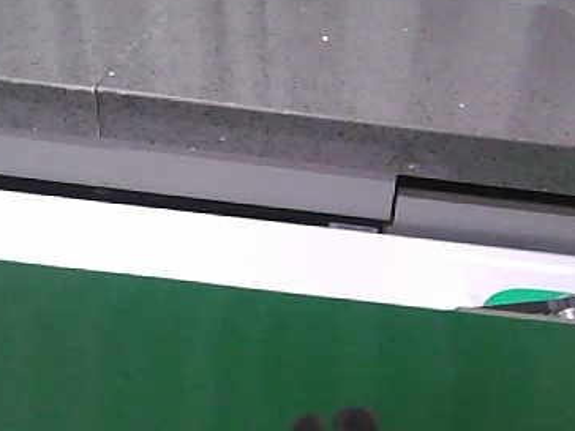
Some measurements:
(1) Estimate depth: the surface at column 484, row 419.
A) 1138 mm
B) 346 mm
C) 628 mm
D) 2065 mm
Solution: B) 346 mm
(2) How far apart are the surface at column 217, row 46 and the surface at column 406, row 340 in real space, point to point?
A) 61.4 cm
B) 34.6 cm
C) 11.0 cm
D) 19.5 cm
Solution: B) 34.6 cm
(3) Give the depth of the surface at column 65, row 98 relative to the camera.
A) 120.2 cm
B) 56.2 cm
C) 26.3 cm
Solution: B) 56.2 cm
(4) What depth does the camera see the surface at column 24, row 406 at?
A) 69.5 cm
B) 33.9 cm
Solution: B) 33.9 cm
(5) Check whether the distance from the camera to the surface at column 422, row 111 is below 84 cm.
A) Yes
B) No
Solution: A) Yes
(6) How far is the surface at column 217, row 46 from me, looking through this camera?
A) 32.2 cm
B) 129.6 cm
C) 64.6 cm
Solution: C) 64.6 cm
